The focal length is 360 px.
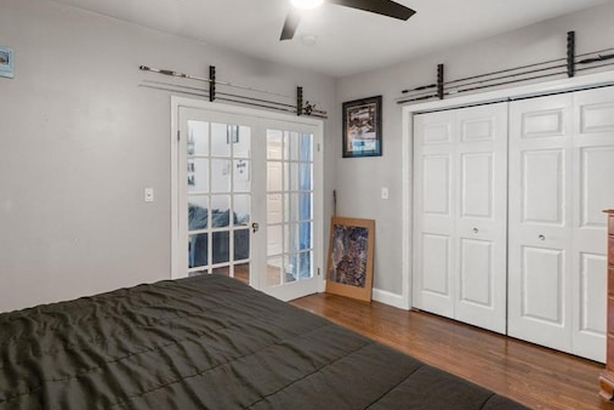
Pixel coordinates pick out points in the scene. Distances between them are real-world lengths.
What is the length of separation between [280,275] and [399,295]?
1.25 m

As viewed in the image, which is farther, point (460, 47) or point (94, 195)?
point (460, 47)

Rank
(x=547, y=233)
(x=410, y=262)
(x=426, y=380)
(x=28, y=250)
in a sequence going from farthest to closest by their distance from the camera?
(x=410, y=262), (x=547, y=233), (x=28, y=250), (x=426, y=380)

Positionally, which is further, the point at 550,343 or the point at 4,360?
the point at 550,343

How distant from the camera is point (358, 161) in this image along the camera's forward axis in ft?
13.2

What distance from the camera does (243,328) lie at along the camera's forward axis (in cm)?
139

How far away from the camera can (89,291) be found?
2579 millimetres

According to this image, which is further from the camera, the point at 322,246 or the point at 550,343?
the point at 322,246

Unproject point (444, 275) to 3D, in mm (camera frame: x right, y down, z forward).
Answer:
(1308, 667, 3434)

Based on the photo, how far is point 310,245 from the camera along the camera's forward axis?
13.4 feet

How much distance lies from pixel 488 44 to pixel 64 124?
336cm

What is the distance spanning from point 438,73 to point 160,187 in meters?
2.68

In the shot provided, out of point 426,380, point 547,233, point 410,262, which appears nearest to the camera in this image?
point 426,380

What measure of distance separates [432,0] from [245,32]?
1.44 metres

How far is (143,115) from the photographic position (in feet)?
9.04

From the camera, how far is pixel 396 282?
12.3 ft

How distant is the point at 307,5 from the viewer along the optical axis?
1.64 m

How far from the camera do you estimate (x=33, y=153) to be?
231 centimetres

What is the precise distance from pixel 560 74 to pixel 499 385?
87.8 inches

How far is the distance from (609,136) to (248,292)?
8.69 feet

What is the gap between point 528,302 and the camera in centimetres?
292

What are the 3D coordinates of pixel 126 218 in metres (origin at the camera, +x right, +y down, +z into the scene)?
(-1.38, 0.10, 2.72)

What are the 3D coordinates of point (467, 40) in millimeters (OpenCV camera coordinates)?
(1391, -1427, 3022)
